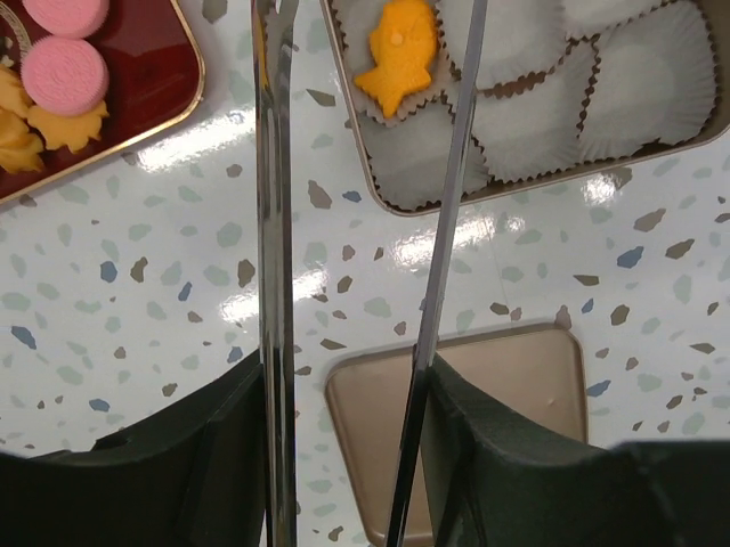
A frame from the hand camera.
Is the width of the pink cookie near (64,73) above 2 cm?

Yes

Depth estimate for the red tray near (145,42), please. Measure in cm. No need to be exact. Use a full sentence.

Relative to the camera, the red tray near (145,42) sits at a depth of 25 cm.

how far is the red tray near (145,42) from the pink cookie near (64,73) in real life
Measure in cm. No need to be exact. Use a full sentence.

The direct distance between the pink cookie near (64,73) and the red tray near (145,42) works out to 5 cm.

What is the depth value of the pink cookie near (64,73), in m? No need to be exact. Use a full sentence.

From where the picture was taken, the pink cookie near (64,73) is about 0.24 m away.

